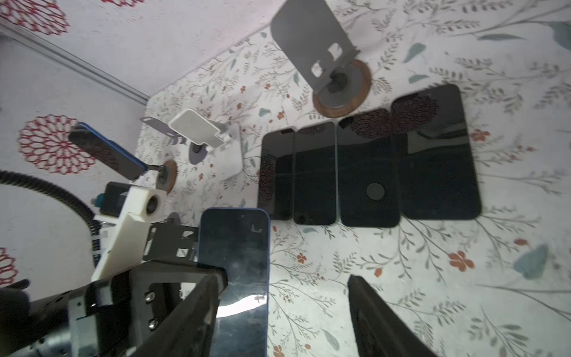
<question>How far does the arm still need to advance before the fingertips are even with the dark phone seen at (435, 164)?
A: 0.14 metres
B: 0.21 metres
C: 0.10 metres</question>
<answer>A</answer>
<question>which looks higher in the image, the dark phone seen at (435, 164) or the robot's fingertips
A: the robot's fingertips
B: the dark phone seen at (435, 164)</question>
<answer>B</answer>
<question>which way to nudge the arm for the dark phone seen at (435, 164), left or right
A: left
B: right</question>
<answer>B</answer>
